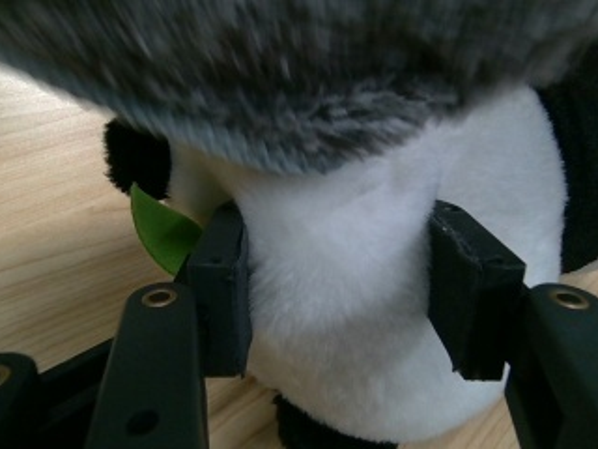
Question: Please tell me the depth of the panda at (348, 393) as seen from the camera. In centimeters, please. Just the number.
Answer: 9.0

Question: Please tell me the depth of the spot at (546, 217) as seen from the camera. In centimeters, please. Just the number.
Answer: 10.3

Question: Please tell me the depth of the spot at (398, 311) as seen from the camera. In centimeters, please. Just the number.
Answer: 8.8

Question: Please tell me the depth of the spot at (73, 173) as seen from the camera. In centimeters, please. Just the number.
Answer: 17.3

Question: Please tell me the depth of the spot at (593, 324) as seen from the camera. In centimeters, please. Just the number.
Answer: 6.2

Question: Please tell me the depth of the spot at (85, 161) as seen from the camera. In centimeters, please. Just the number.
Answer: 17.8

